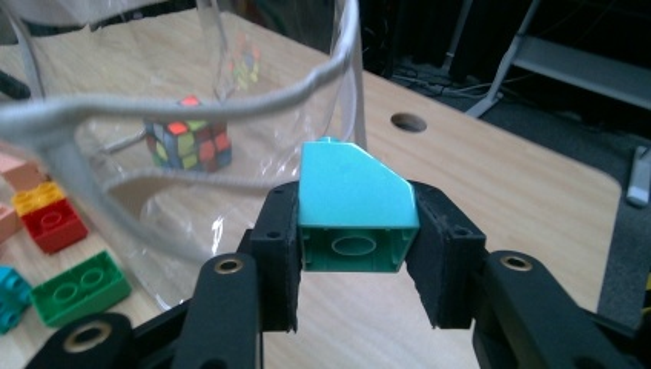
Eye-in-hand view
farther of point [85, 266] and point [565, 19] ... Point [565, 19].
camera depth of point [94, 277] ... 0.2 metres.
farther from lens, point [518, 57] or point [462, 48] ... Point [462, 48].
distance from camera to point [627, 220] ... 1.3 metres.
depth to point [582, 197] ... 0.4 metres.
